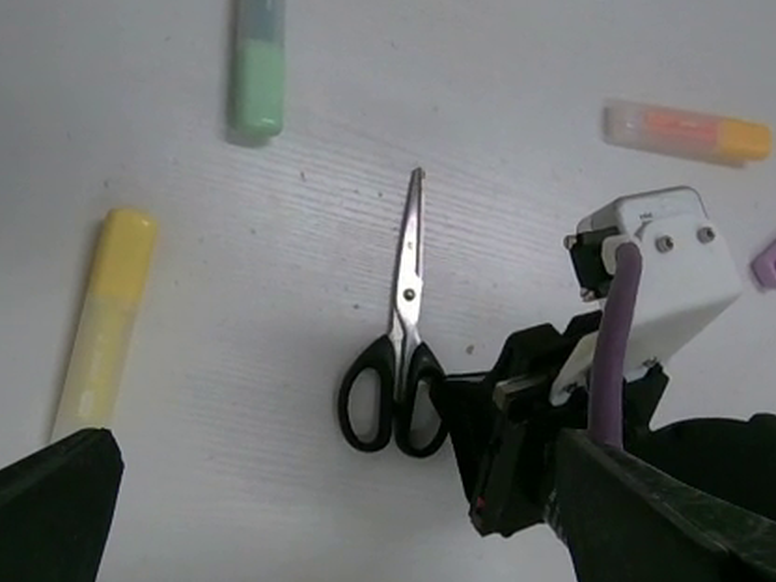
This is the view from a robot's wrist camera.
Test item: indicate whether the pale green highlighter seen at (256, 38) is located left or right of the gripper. I'd say left.
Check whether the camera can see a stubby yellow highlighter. Yes.
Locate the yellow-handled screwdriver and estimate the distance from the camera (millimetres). The camera can't see the yellow-handled screwdriver from here.
